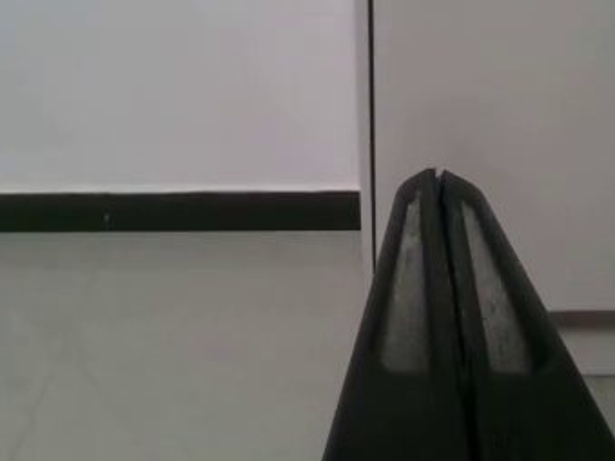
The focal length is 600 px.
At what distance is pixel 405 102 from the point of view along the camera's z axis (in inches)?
17.26

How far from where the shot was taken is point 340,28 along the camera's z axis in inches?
26.77

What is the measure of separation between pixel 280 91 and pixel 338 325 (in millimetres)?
309

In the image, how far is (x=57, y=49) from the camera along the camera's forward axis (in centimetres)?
75.4

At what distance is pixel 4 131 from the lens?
0.843 meters

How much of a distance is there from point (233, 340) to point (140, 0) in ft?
1.380

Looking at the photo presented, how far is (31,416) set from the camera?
74.4 cm

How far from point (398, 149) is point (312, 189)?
398 millimetres

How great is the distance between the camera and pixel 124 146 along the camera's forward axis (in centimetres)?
84.1

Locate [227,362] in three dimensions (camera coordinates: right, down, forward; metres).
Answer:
(-0.097, 0.163, 0.762)

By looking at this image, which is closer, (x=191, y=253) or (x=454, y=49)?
(x=454, y=49)

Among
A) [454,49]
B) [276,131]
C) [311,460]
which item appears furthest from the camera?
[276,131]

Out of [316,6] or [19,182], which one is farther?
[19,182]

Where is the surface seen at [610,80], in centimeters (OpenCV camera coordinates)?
(22.5, -11.2, 41.5)

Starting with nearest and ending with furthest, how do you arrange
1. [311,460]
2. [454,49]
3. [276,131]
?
[454,49]
[311,460]
[276,131]

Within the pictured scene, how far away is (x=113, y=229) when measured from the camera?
92.9cm

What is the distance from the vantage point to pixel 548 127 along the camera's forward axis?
446 millimetres

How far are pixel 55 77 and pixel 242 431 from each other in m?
0.487

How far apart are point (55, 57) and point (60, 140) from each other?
0.407 ft

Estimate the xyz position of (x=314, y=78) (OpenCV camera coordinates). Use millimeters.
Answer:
(10, -189, 744)

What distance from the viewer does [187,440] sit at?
699 mm

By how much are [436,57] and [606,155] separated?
0.569 ft
